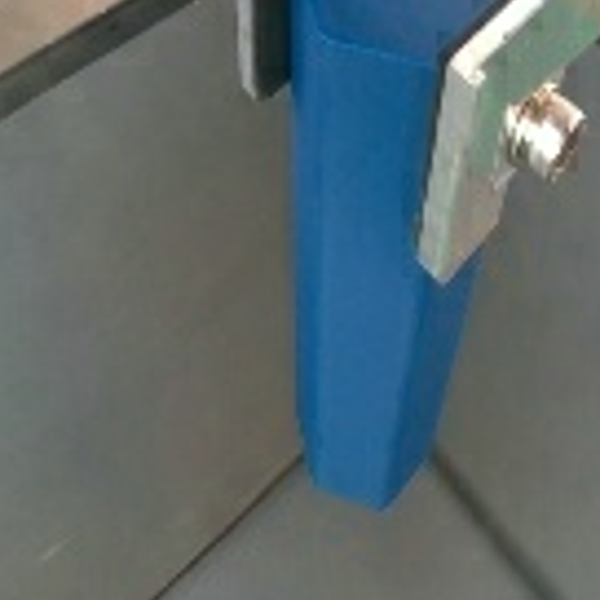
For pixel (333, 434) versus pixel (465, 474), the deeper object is pixel (465, 474).
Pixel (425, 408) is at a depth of 20.3 centimetres.
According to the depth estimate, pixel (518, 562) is 39.6 centimetres from the camera.
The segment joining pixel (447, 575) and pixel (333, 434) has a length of 22.0 centimetres.
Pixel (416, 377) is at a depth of 18.3 centimetres.
